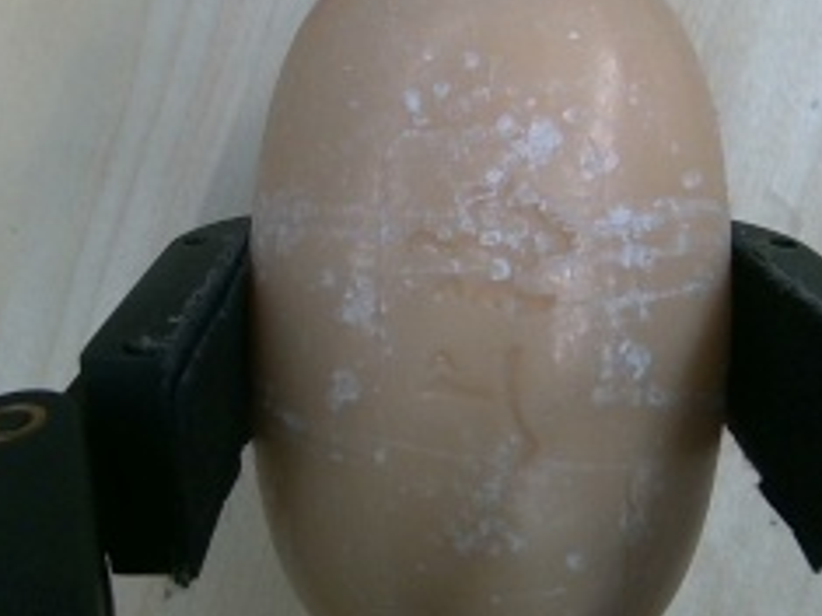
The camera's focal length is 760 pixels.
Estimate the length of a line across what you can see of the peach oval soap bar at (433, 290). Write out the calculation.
Real span ≈ 5.1 cm
Edge pixels: (257, 290), (725, 290)
Span in the image = 725 - 257 = 468 px
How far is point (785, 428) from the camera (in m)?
0.079
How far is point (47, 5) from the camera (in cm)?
14.3
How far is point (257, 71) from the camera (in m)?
0.141
